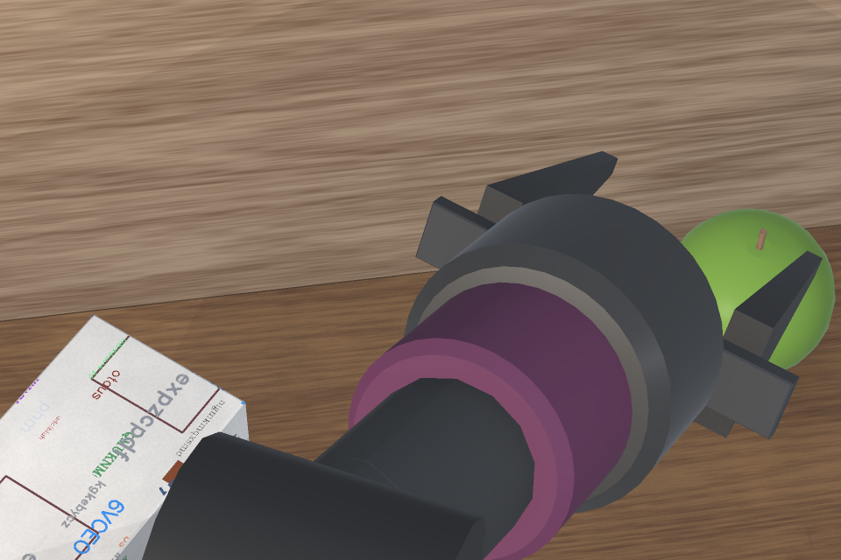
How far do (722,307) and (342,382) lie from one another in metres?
0.15

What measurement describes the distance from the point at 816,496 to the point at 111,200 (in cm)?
41.0

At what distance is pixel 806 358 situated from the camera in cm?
84.7

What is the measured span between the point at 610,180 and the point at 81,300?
27.8 centimetres

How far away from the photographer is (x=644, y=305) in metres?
0.54

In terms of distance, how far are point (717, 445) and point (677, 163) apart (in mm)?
313

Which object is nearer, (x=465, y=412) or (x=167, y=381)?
(x=465, y=412)

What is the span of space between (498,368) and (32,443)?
10.65 inches

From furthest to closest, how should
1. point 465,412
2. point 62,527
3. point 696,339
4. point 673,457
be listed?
point 673,457, point 62,527, point 696,339, point 465,412

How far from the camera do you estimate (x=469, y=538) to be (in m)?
0.45

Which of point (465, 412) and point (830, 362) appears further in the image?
point (830, 362)

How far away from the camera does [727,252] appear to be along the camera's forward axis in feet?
2.64

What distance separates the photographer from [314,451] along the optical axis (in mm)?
821

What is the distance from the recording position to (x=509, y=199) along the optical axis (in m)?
0.60

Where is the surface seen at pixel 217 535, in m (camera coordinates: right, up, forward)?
(-0.041, -0.051, 0.440)

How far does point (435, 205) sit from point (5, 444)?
8.05 inches

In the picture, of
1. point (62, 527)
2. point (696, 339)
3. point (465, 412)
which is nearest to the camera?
point (465, 412)

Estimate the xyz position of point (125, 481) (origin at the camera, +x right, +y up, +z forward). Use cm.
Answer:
(-9.7, -6.6, 72.3)

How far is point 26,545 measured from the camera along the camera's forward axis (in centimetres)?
70.9

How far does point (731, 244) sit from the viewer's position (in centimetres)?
80.6

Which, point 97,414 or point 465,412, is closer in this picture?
point 465,412

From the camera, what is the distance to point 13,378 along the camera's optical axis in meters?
0.84

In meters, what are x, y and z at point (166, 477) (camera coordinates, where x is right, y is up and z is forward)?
(-0.084, -0.065, 0.724)
